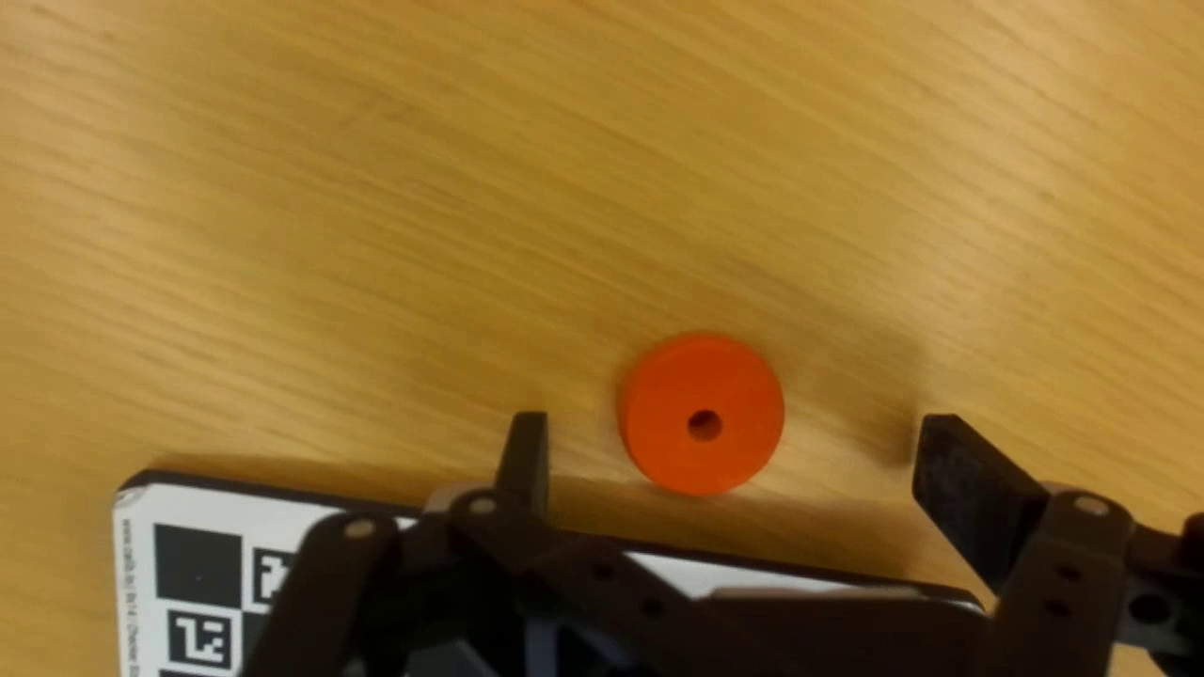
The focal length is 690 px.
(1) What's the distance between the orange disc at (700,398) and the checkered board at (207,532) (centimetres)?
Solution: 11.2
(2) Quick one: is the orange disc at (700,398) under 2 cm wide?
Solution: Nope.
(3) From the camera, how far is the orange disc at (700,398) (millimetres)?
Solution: 146
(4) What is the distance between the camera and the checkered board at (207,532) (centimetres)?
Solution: 15.2
